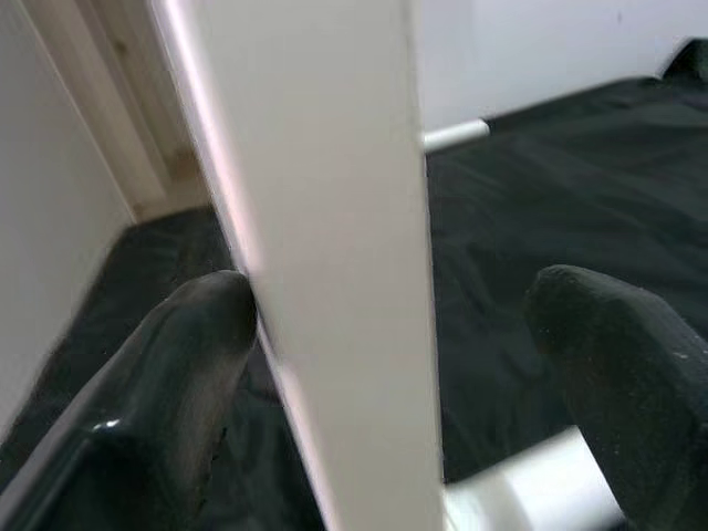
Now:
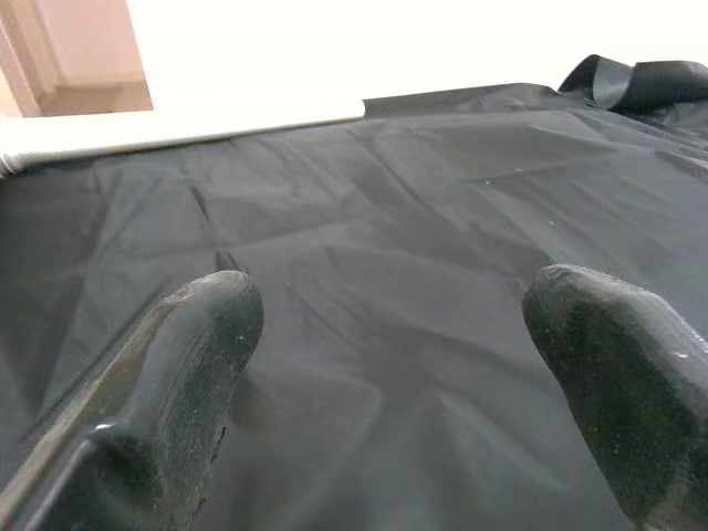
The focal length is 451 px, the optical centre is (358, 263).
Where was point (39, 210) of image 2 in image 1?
hidden
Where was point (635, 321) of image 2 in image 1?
on the gripper
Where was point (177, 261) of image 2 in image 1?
hidden
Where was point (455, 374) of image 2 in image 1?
hidden
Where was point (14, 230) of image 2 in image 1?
hidden
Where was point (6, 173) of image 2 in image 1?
hidden
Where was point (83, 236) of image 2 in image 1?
hidden
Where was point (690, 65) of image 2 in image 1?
out of view
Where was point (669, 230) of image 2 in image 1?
out of view
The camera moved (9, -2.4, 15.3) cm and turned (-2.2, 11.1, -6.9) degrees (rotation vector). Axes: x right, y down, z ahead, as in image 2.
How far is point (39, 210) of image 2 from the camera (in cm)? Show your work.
In image 1: hidden, so can't triangulate
Estimated depth ≈ 35.8 cm
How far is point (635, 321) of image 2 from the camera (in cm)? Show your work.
In image 1: it moves with the camera, so can't triangulate
Estimated depth ≈ 6.8 cm
